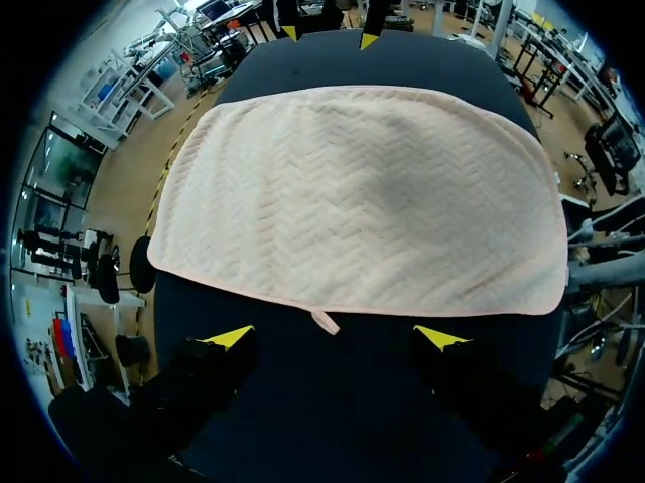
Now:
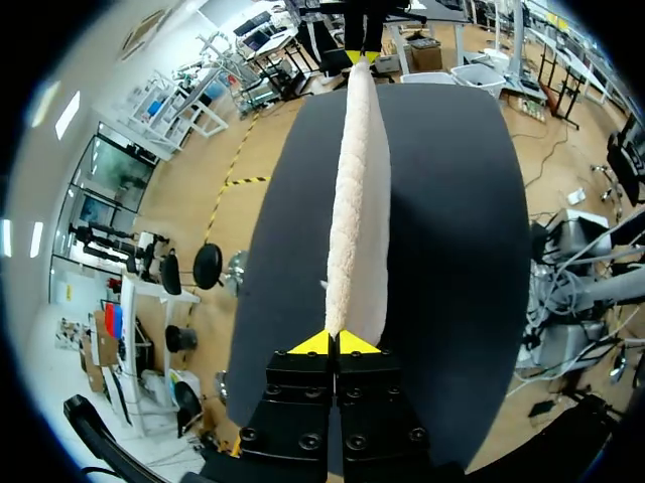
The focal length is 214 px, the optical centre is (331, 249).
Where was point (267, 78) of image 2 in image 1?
[220, 51]
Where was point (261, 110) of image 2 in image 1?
[210, 85]
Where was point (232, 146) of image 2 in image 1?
[176, 126]
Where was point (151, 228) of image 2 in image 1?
[96, 225]
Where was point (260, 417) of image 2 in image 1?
on the gripper
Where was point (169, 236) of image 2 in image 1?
[113, 233]
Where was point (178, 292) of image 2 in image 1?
[117, 297]
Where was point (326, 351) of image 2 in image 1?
on the gripper
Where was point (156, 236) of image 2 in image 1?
[100, 234]
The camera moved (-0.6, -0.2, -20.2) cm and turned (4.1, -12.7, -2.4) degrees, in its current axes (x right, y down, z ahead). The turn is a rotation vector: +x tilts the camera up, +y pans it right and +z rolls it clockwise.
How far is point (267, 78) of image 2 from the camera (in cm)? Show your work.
Same point in image 1: (220, 51)
Lens distortion: too large to triangulate
Depth: about 167.7 cm
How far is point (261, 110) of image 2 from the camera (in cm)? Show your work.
Same point in image 1: (210, 85)
Lens distortion: too large to triangulate
Depth: about 200.8 cm
